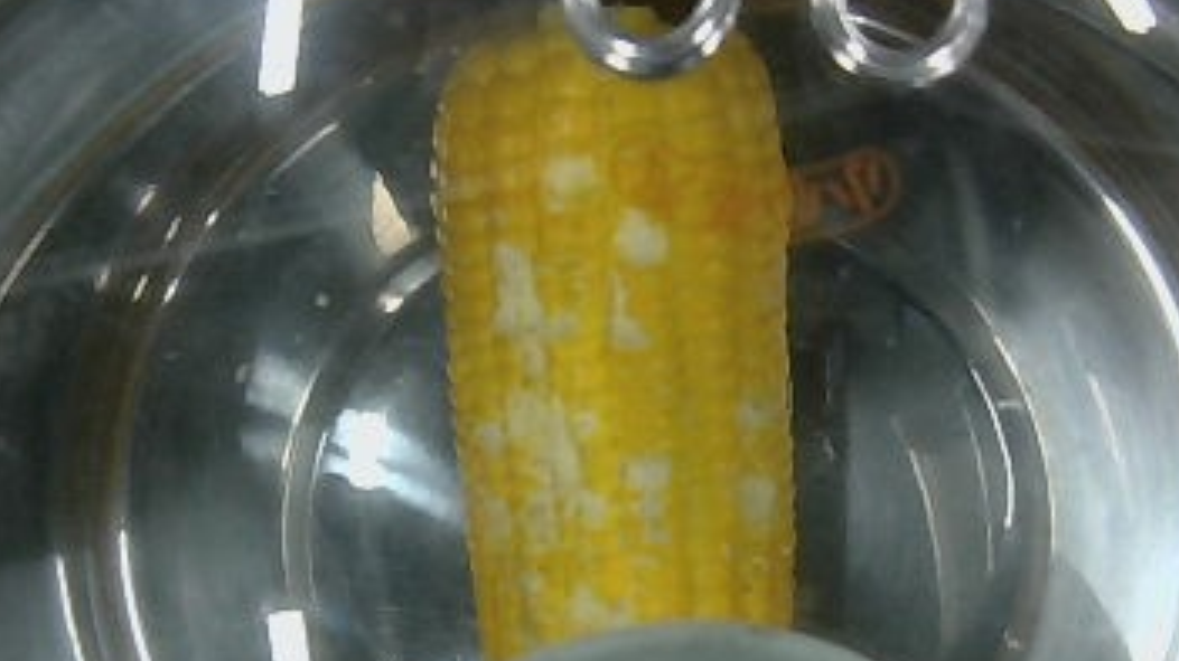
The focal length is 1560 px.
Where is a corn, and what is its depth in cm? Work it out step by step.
Position in the image: (613, 206)
Edges: (447, 343), (783, 322)
Span in pixels = sqrt((783 - 447)**2 + (343 - 322)**2) = 337 px
Actual span ~ 4.8 cm
Depth = focal length * actual span / span in pixels = 1560 * 4.8 / 337 = 22.2 cm
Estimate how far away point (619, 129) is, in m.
0.202
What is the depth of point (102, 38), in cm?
17.3
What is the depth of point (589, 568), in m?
0.220
